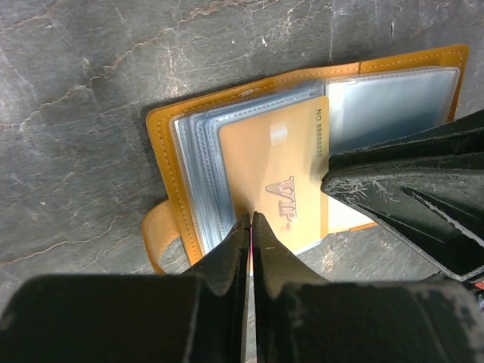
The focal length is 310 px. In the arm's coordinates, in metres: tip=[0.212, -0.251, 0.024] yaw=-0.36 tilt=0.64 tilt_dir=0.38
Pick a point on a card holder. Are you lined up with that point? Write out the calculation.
Card holder: pixel (162, 119)
Going straight down, the gripper lands at: (234, 207)
Offset right in the image ≈ -0.032 m
Offset up in the image ≈ 0.052 m
Image right, in the arm's axes = (cos(yaw), sin(yaw)) = (cos(-0.36), sin(-0.36)) = (0.936, -0.352)
Image up, in the arm's axes = (-sin(yaw), cos(yaw)) = (0.352, 0.936)
Move = offset right * image right + offset up * image up = -0.032 * (0.936, -0.352) + 0.052 * (0.352, 0.936) = (-0.012, 0.060) m
New position = tip + move = (0.212, -0.251) + (-0.012, 0.060) = (0.200, -0.191) m
Distance to move = sqrt((-0.012)^2 + 0.060^2) = 0.061 m
Lined up (within 0.02 m)? 0.061 >= 0.02, so no
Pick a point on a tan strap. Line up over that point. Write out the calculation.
Tan strap: pixel (159, 230)
Going straight down, the gripper lands at: (234, 207)
Offset right in the image ≈ -0.040 m
Offset up in the image ≈ 0.002 m
Image right, in the arm's axes = (cos(yaw), sin(yaw)) = (cos(-0.36), sin(-0.36)) = (0.936, -0.352)
Image up, in the arm's axes = (-sin(yaw), cos(yaw)) = (0.352, 0.936)
Move = offset right * image right + offset up * image up = -0.040 * (0.936, -0.352) + 0.002 * (0.352, 0.936) = (-0.037, 0.016) m
New position = tip + move = (0.212, -0.251) + (-0.037, 0.016) = (0.175, -0.235) m
Distance to move = sqrt((-0.037)^2 + 0.016^2) = 0.040 m
Lined up before moving (within 0.02 m)? 0.040 >= 0.02, so no
